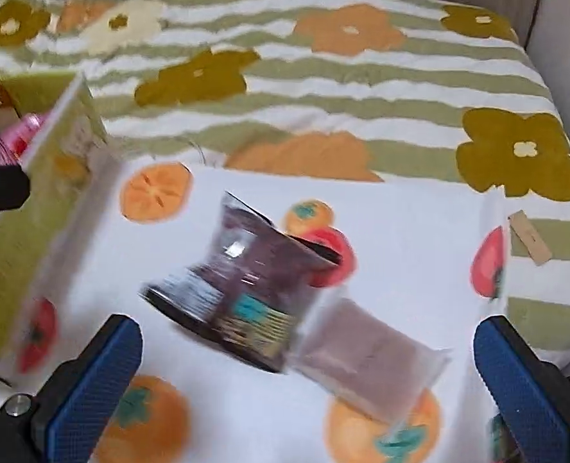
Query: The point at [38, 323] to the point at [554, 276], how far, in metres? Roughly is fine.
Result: That's roughly 0.71 m.
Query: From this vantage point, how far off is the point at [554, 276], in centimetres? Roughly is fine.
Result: 53 cm.
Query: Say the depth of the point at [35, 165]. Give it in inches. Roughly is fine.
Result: The point at [35, 165] sits about 12 in away.
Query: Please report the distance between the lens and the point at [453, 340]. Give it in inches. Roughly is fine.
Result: The camera is 12 in from the point at [453, 340].
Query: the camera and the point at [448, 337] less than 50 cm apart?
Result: Yes.
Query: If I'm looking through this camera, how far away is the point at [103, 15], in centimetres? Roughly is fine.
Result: That's 110 cm.
